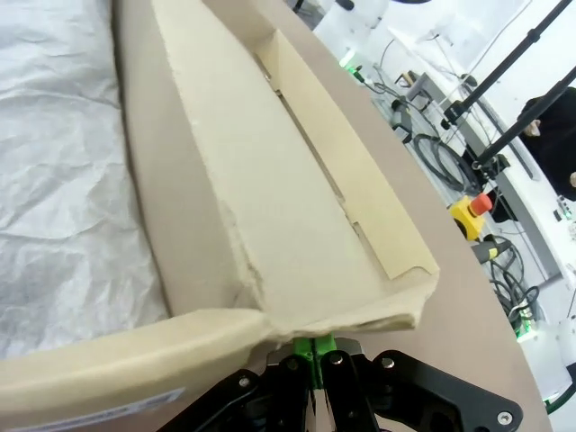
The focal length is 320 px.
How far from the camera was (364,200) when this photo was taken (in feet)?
0.91

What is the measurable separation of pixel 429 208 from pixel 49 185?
0.37m

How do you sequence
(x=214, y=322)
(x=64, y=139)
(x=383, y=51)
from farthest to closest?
(x=383, y=51) > (x=64, y=139) > (x=214, y=322)

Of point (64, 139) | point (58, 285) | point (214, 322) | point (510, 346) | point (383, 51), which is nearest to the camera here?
point (214, 322)

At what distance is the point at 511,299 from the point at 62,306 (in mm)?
644

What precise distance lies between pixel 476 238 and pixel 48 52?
0.70m

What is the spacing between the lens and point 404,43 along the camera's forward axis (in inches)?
39.02

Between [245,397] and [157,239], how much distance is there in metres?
0.08

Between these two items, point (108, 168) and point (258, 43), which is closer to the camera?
point (108, 168)

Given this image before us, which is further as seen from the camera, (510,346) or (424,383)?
(510,346)

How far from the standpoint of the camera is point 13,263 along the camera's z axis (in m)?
0.08

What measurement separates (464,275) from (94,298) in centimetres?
35.1

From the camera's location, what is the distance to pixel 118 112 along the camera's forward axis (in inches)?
6.48

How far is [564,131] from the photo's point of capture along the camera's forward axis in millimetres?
1036

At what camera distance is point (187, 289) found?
0.365ft

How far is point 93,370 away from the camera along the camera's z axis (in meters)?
0.05

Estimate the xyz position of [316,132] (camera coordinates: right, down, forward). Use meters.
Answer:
(0.021, -0.099, 0.306)

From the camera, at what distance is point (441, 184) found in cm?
70.5

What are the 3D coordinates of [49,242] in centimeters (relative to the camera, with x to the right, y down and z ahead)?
(-8.8, 0.3, 9.4)

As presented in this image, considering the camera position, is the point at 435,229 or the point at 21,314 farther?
the point at 435,229

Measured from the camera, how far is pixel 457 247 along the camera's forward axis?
1.156ft

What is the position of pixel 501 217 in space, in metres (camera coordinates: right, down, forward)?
(0.646, -0.052, 0.872)

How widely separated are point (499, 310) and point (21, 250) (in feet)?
1.43
